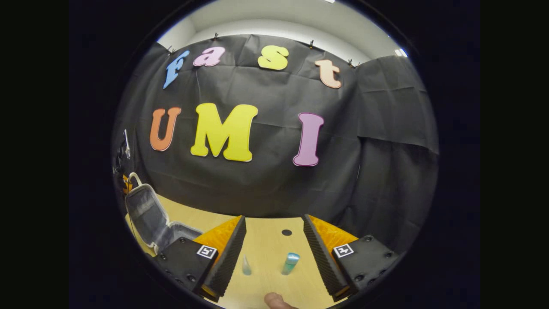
distance from camera to the surface at x=287, y=84? No need to be exact.
694 millimeters
Estimate the distance from the camera to the surface at x=336, y=92. No need to be exact.
765 millimeters
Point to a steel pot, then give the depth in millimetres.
This photo doesn't show any steel pot.
From the camera's point of view, is the surface at x=357, y=148 or the black cloth wall at x=266, y=180 farther away?
The surface at x=357, y=148
